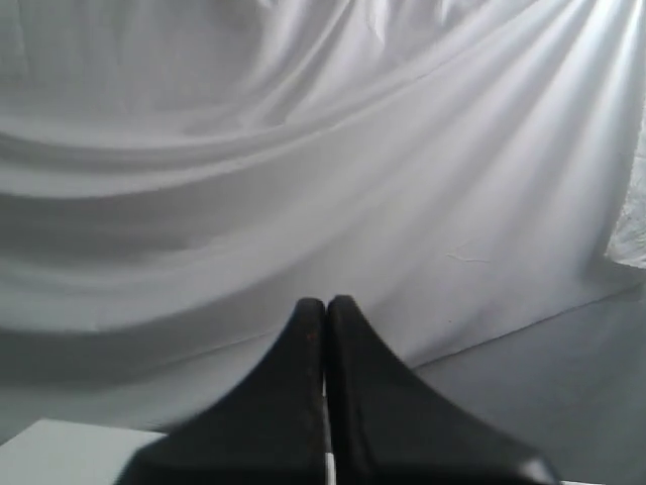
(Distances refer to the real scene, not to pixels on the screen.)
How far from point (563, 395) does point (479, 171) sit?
558 millimetres

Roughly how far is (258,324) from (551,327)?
0.681 metres

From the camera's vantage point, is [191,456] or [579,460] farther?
[579,460]

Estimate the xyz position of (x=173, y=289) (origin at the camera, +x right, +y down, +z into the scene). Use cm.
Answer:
(-35.0, 16.4, 117.5)

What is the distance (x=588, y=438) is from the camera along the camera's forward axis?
1.156 meters

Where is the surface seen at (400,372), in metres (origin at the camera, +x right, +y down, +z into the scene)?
(0.013, 0.025, 0.082)

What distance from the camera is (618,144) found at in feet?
3.584

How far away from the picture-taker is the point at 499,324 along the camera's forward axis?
1157 mm

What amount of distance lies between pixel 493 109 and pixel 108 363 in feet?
3.508

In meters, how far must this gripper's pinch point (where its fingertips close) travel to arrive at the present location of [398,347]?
1.108

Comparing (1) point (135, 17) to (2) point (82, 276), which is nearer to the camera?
(1) point (135, 17)

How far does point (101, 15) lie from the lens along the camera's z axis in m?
1.126

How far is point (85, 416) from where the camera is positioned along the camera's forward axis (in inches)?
48.02

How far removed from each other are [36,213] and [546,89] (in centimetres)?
119.0

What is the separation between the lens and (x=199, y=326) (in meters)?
1.182

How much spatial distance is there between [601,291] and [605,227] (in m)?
0.146

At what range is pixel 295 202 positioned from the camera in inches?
45.03

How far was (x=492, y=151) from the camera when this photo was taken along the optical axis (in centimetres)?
111.2

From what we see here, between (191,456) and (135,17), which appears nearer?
(191,456)

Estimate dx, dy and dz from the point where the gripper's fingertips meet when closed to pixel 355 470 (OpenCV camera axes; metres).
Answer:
(0.003, -0.001, -0.058)

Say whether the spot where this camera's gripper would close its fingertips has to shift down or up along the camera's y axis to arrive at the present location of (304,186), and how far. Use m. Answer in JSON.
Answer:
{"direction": "up", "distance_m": 0.109}

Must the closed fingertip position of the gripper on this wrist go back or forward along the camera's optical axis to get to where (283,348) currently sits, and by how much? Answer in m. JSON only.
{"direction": "back", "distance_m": 0.029}

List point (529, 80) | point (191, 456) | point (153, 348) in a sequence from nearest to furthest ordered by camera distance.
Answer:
point (191, 456), point (529, 80), point (153, 348)

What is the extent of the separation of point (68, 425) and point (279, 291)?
0.508m

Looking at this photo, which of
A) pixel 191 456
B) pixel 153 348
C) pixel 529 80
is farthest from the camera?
pixel 153 348

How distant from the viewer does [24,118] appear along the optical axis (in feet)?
3.770

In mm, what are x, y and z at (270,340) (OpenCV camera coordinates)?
(-123, 287, 1187)
